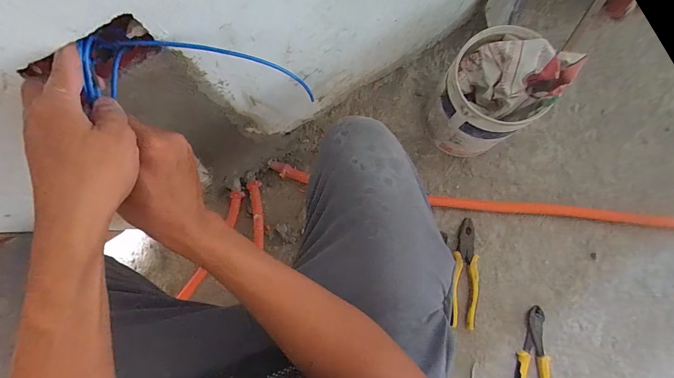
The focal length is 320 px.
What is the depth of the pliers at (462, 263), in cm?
66.1
